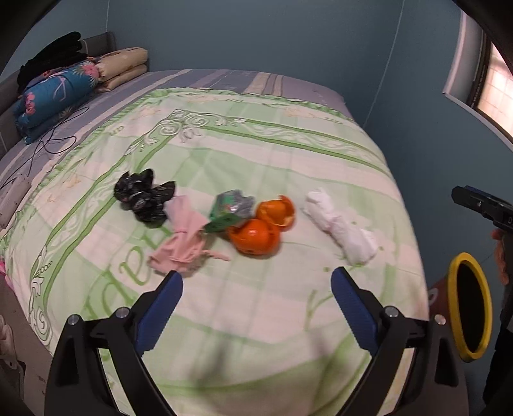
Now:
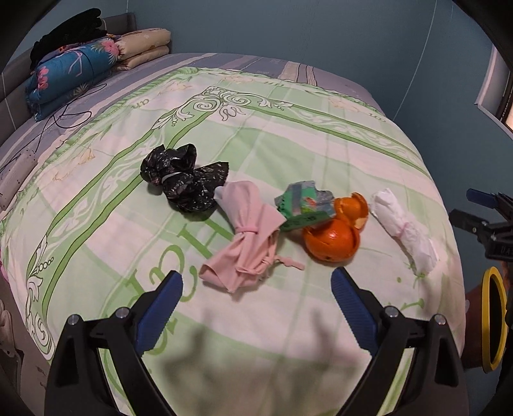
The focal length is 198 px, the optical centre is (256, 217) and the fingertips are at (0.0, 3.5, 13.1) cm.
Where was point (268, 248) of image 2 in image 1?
[196, 244]
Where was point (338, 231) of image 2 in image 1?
[257, 229]
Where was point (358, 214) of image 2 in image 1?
[283, 214]
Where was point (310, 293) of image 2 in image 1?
[231, 279]
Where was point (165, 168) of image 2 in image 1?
[131, 189]
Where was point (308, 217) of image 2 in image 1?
[225, 218]
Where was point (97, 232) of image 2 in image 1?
[84, 240]
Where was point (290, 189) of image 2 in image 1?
[217, 198]
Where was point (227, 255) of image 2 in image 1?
[164, 249]
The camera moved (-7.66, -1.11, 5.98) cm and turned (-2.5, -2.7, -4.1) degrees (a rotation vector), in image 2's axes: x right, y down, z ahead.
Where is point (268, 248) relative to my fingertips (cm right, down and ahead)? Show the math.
Match in image 1: (196, 244)
Lens distortion: small
Corrected for the turn = (196, 244) rotated by (2.5, 2.7, 4.1) degrees = (205, 231)
Parallax in x = 205 - 268 = -63 px
Pixels from centre = 205 - 256 = -51 px
Depth = (focal length × move right - pixels from centre × move ahead) / parallax = (198 × (-7.66) - (-51) × 5.98) / (-63) = (-1516.68 - (-304.98)) / (-63) = -1211.7 / (-63) = 19.2 cm
Right of the camera = (x - centre x) × depth / focal length = (268 - 256) × 19.2 / 198 = 1.2 cm
Down from the camera = (y - centre y) × depth / focal length = (248 - 217) × 19.2 / 198 = 3.0 cm
From the fingertips = (right, down, depth) - fingertips = (1.2, 3.0, 19.2) - (0.0, 3.5, 13.1) = (1.2, -0.5, 6.1) cm
Between the fingers? no
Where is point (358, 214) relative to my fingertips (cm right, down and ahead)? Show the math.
Match in image 1: (283, 214)
Lens distortion: too large to triangulate
Depth ≈ 22.8 cm
Right of the camera ≈ 12.9 cm
Down from the camera ≈ -0.3 cm
From the fingertips = (right, down, depth) - fingertips = (12.9, -0.3, 22.8) - (0.0, 3.5, 13.1) = (12.9, -3.8, 9.7) cm
Between the fingers? no
